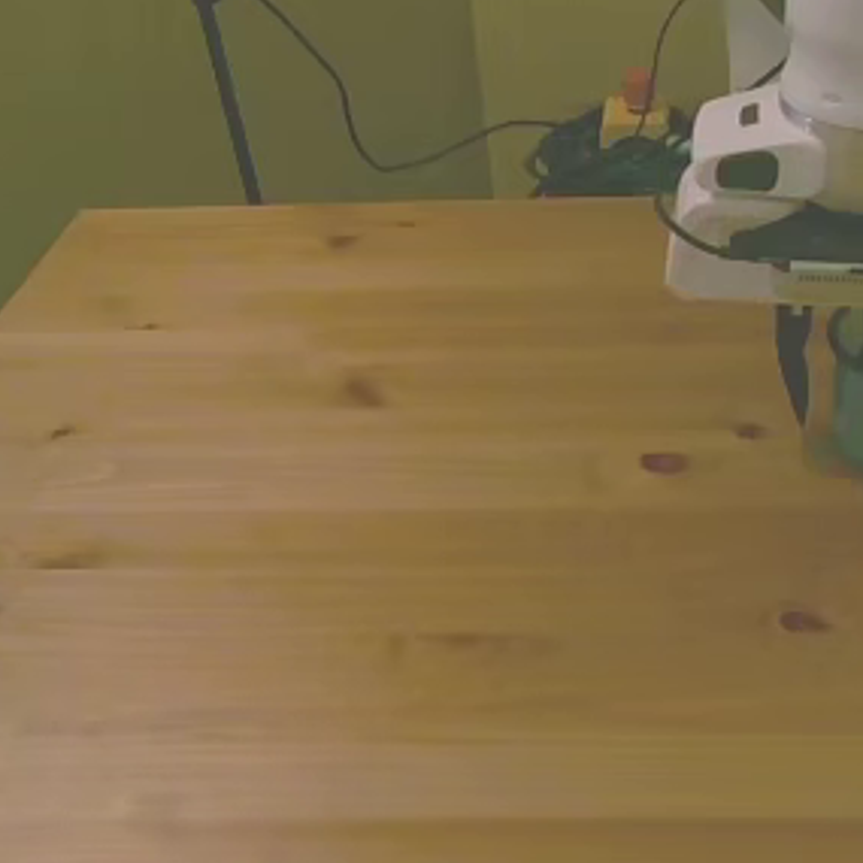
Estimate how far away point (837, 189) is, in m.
0.588
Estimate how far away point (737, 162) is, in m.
0.594
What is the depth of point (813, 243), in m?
0.635
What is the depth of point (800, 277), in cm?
64.8
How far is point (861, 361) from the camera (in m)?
0.686
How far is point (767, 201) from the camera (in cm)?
61.1
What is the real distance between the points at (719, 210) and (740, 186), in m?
0.027
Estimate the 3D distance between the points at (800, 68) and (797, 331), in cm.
16.8
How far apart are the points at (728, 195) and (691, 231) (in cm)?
3.3
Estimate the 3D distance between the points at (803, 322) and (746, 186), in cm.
11.0
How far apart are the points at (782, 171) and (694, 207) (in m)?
0.053
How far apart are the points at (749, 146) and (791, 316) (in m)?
0.122
